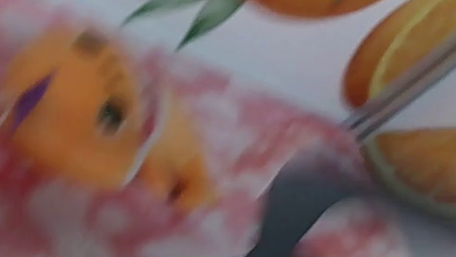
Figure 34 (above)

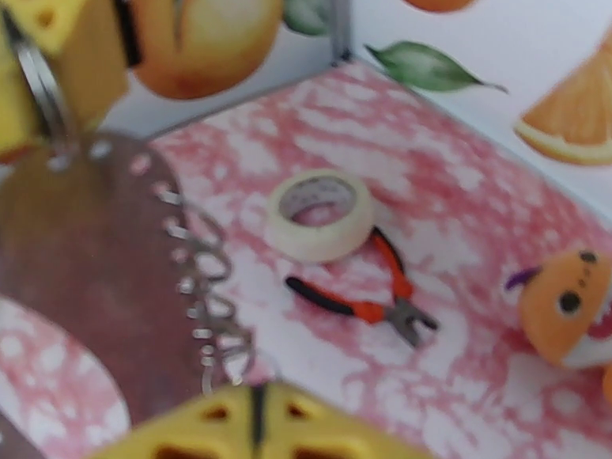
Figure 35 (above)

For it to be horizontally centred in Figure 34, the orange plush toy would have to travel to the right.
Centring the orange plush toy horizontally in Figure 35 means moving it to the left.
